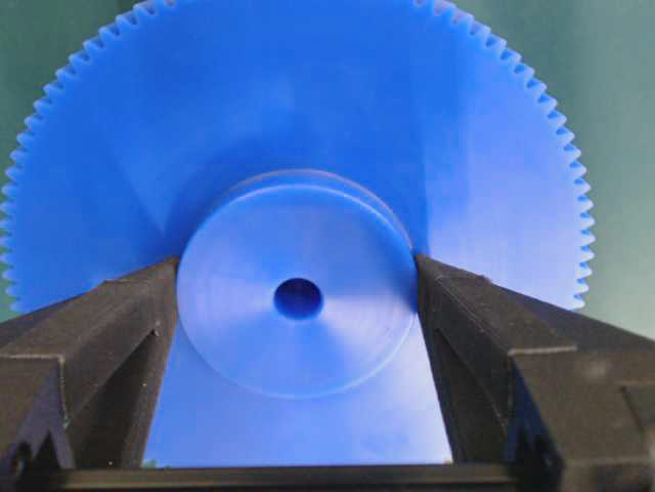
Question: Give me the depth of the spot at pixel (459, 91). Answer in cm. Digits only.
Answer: 17.5

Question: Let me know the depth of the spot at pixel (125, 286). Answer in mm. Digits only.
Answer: 137

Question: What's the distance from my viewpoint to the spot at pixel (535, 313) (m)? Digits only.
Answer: 0.115

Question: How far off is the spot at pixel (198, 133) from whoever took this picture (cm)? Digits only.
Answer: 17.7

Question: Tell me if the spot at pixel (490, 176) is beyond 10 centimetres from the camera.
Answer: yes

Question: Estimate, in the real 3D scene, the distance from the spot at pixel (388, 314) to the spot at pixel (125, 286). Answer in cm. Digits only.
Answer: 6.7

